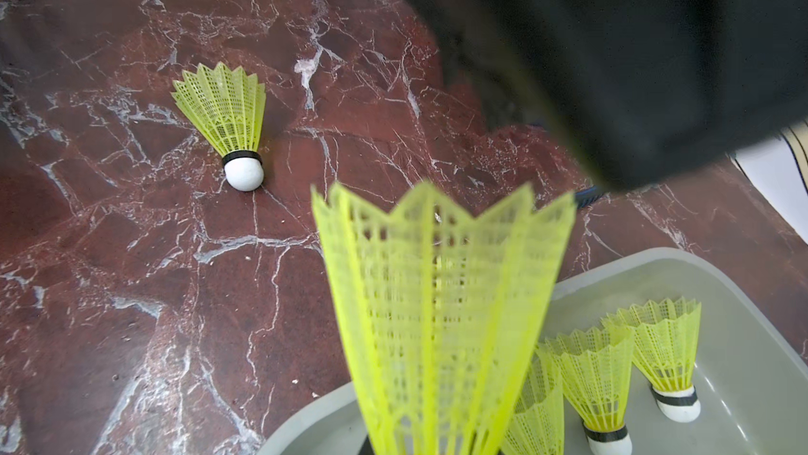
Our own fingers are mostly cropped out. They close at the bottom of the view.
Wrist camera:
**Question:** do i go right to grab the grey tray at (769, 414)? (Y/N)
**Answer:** Y.

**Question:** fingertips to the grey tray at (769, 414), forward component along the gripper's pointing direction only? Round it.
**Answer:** 4 inches from the fingertips.

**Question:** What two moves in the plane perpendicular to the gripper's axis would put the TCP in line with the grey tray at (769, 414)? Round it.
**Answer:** You'd move 10 inches right and 5 inches down.

